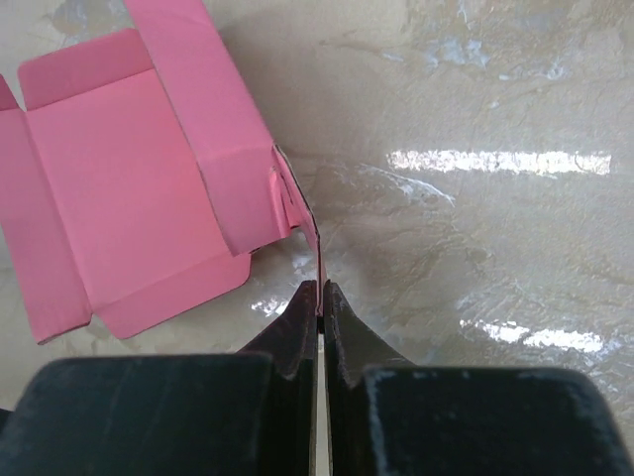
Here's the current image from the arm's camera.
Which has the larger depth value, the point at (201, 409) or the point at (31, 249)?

The point at (31, 249), by depth.

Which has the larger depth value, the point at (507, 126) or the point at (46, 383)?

The point at (507, 126), by depth.

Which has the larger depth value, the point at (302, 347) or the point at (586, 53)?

The point at (586, 53), by depth.

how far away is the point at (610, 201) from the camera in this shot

The camera is 16.8 cm from the point at (610, 201).

